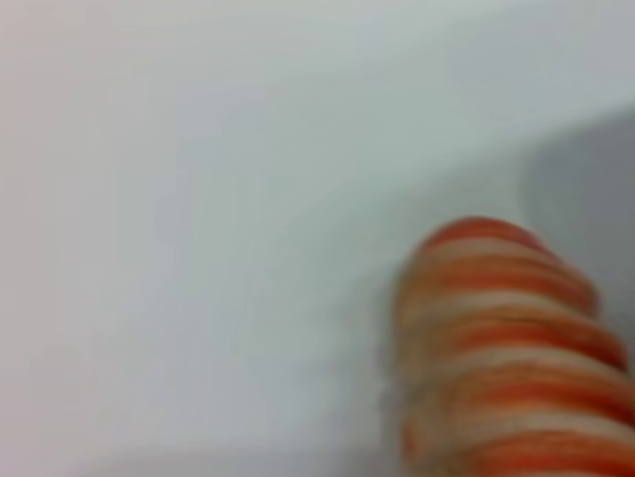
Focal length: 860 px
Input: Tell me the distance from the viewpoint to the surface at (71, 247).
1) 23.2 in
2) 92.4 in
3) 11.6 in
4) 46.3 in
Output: 3
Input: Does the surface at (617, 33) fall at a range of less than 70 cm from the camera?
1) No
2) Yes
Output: 2
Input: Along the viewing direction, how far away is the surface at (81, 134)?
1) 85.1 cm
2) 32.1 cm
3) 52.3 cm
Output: 2
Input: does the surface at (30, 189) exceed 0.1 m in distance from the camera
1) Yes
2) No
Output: 1
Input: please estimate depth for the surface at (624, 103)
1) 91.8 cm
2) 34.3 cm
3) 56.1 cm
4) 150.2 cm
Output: 2
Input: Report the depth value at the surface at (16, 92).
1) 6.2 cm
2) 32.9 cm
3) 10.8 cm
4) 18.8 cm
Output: 2
